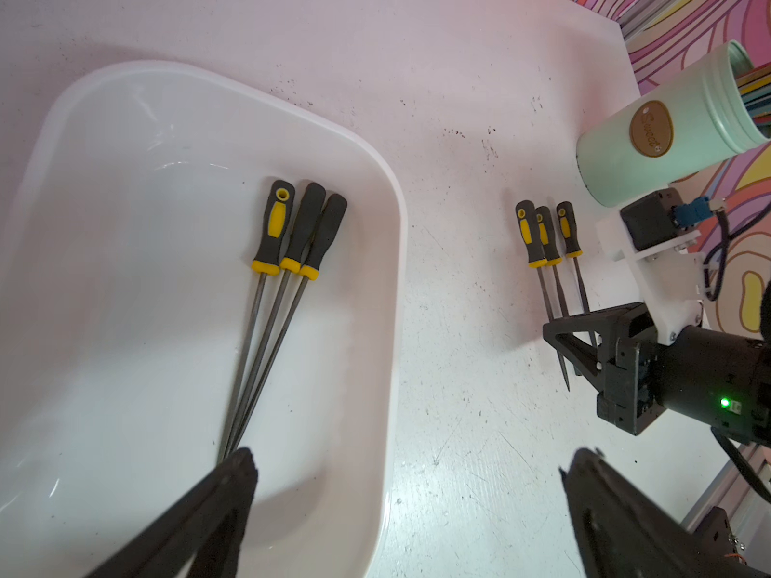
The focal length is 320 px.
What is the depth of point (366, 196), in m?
0.228
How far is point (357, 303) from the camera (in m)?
0.242
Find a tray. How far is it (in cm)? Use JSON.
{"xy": [92, 376], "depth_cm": 16.9}
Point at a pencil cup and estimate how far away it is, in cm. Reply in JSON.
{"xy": [686, 127], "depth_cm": 33.4}
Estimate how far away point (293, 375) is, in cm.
21.6
